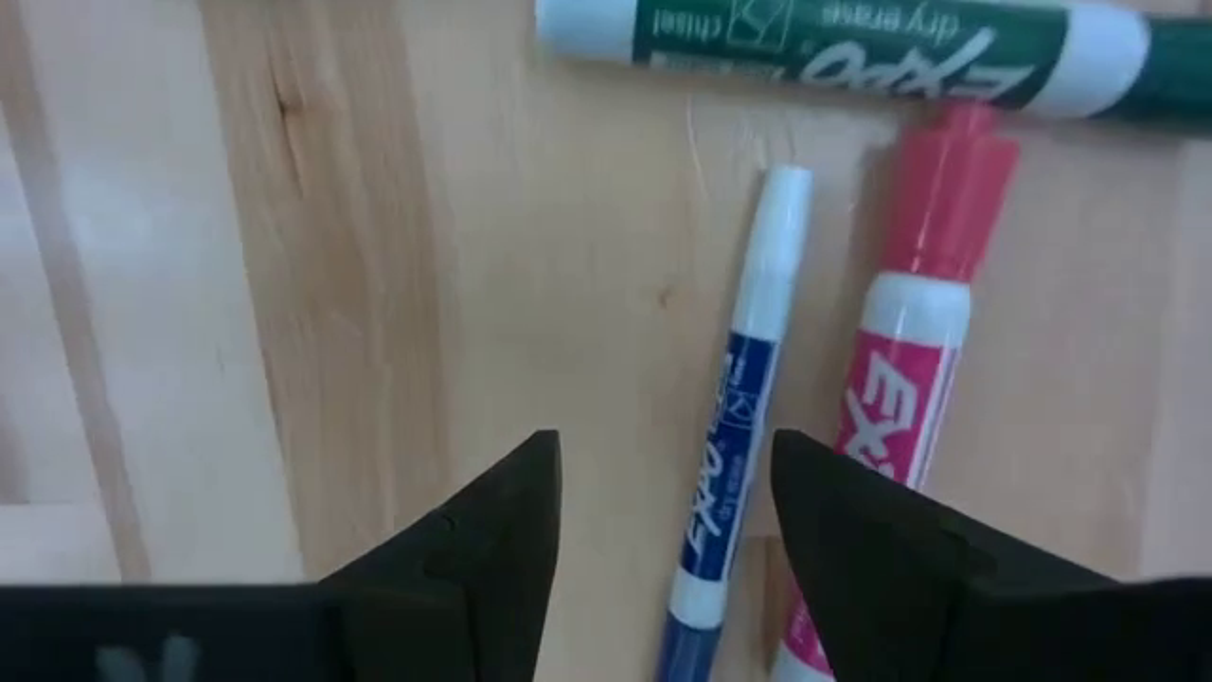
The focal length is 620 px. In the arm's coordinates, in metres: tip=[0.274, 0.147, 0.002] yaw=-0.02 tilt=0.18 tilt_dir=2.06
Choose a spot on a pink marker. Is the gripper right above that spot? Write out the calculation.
Pink marker: at (891, 427)
Going straight down, the gripper lands at: (667, 425)
Offset right in the image ≈ 0.038 m
Offset up in the image ≈ 0.005 m
Image right, in the arm's axes = (cos(yaw), sin(yaw)) = (cos(-0.02), sin(-0.02)) = (1.000, -0.020)
Image up, in the arm's axes = (-sin(yaw), cos(yaw)) = (0.020, 1.000)
Move = offset right × image right + offset up × image up = 0.038 × (1.000, -0.020) + 0.005 × (0.020, 1.000) = (0.038, 0.004) m
Target = tip + move = (0.274, 0.147) + (0.038, 0.004) = (0.312, 0.151) m
Distance to move = √(0.038² + 0.004²) = 0.038 m
Lined up (within 0.02 m)? 0.038 ≥ 0.02, so no
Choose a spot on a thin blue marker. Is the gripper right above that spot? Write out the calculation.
Thin blue marker: at (730, 516)
Going straight down, the gripper lands at: (667, 425)
Offset right in the image ≈ 0.012 m
Offset up in the image ≈ -0.015 m
Image right, in the arm's axes = (cos(yaw), sin(yaw)) = (cos(-0.02), sin(-0.02)) = (1.000, -0.020)
Image up, in the arm's axes = (-sin(yaw), cos(yaw)) = (0.020, 1.000)
Move = offset right × image right + offset up × image up = 0.012 × (1.000, -0.020) + (-0.015) × (0.020, 1.000) = (0.012, -0.015) m
Target = tip + move = (0.274, 0.147) + (0.012, -0.015) = (0.286, 0.132) m
Distance to move = √(0.012² + (-0.015)²) = 0.019 m
Lined up (within 0.02 m)? 0.019 < 0.02, so yes
